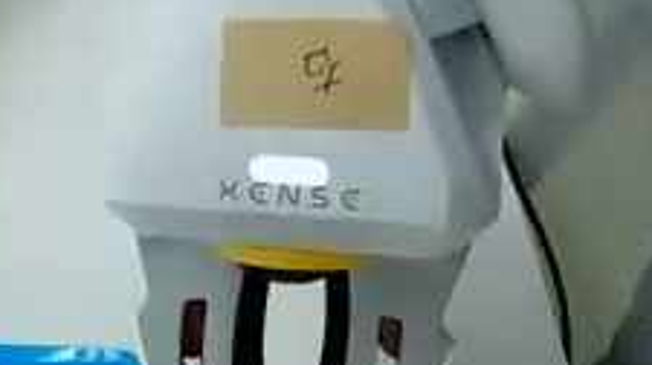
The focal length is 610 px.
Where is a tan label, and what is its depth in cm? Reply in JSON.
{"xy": [337, 76], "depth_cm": 8.1}
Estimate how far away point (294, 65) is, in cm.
8.2
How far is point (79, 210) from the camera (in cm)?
39.3
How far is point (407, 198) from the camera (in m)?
0.08
